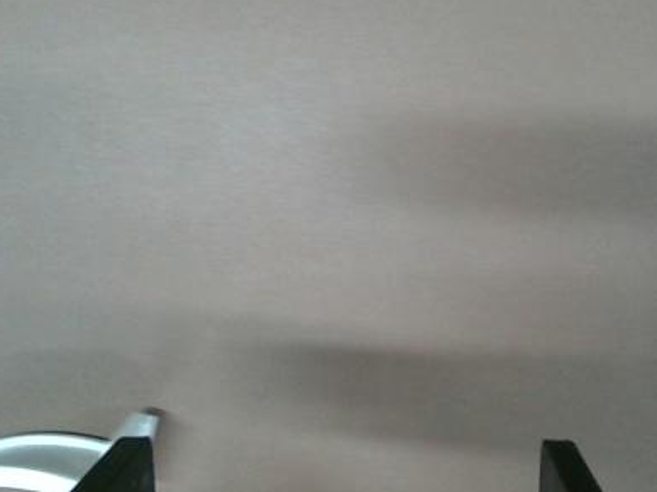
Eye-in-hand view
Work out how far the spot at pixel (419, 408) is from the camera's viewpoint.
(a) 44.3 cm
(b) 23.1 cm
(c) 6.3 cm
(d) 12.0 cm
b
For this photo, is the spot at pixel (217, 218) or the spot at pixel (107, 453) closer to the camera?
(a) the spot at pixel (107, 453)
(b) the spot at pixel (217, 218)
a
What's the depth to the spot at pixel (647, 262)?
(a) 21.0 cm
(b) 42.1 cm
a
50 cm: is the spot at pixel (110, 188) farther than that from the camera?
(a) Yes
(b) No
b
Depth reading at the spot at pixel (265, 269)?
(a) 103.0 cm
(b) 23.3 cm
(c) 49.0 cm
b
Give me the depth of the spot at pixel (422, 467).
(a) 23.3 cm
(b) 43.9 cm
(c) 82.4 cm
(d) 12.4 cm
a
